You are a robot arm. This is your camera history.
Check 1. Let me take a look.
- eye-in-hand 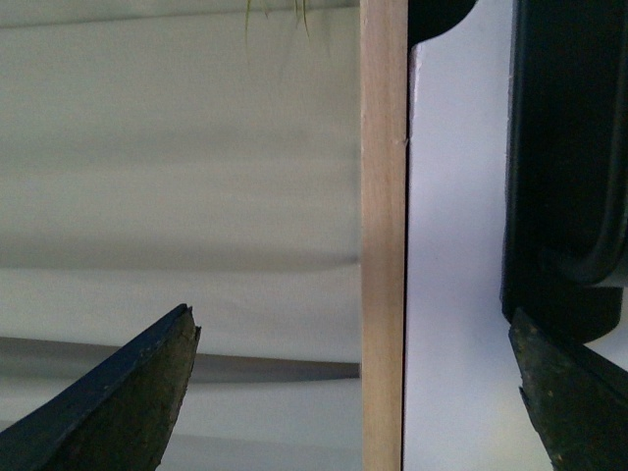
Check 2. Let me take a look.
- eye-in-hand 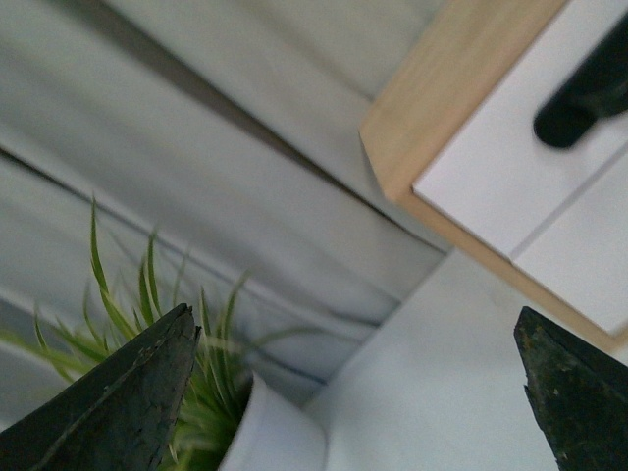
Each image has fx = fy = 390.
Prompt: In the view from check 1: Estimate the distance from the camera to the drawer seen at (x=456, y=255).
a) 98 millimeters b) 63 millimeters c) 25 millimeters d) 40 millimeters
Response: a) 98 millimeters

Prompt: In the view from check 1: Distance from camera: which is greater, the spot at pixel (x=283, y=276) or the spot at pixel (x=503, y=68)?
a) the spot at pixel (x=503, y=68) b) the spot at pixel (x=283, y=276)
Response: b) the spot at pixel (x=283, y=276)

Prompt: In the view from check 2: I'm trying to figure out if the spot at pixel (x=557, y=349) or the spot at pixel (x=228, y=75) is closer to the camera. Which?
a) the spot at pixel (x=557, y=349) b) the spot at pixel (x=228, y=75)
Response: a) the spot at pixel (x=557, y=349)

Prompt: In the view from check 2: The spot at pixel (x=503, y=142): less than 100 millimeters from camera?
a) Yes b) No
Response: b) No

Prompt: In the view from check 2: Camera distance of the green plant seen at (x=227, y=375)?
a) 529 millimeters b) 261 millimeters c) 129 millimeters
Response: a) 529 millimeters

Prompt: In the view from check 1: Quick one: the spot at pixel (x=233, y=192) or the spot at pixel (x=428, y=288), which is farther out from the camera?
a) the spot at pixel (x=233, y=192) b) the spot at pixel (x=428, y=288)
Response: a) the spot at pixel (x=233, y=192)

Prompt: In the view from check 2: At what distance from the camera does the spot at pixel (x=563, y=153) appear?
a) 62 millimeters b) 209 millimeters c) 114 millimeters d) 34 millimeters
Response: b) 209 millimeters

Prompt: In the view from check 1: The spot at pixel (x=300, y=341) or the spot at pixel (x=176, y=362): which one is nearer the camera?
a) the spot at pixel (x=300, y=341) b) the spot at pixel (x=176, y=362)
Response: b) the spot at pixel (x=176, y=362)

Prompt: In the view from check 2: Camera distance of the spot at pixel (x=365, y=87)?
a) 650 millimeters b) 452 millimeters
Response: b) 452 millimeters

